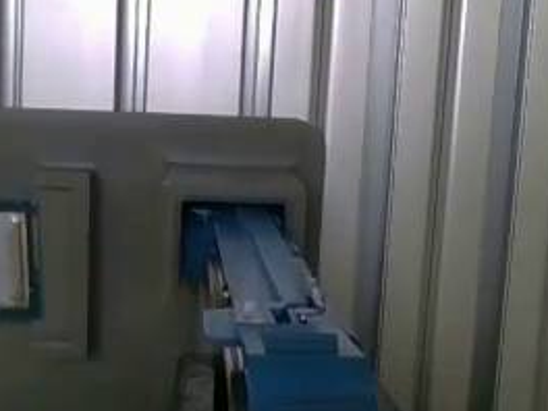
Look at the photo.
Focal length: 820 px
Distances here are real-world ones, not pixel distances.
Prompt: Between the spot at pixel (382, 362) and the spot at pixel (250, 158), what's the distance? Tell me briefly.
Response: 8.1 centimeters or so.

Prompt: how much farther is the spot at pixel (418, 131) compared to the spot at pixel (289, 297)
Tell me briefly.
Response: About 9.1 centimeters.

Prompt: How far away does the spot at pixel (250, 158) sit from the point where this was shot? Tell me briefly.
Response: 25.2 centimeters from the camera.

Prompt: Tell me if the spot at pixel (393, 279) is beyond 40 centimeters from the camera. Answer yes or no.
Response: No

